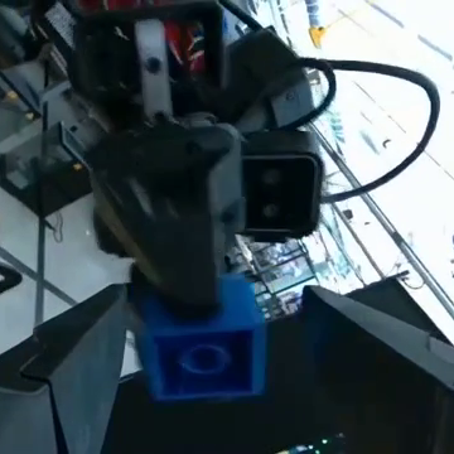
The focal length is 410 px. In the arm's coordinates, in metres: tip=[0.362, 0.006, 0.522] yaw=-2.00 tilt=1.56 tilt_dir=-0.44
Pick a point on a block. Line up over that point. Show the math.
Block: at (199, 343)
Going straight down, the gripper lands at: (167, 325)
Offset right in the image ~ 0.011 m
Offset up in the image ~ 0.002 m
Image right, in the arm's axes = (cos(yaw), sin(yaw)) = (cos(-2.00), sin(-2.00)) = (-0.416, -0.909)
Image up, in the arm's axes = (-sin(yaw), cos(yaw)) = (0.909, -0.416)
Move = offset right * image right + offset up * image up = 0.011 * (-0.416, -0.909) + 0.002 * (0.909, -0.416) = (-0.003, -0.011) m
New position = tip + move = (0.362, 0.006) + (-0.003, -0.011) = (0.359, -0.005) m
Length of the move = sqrt((-0.003)**2 + (-0.011)**2) = 0.011 m
Lined up before the move (within 0.02 m)? 0.011 < 0.02, so yes
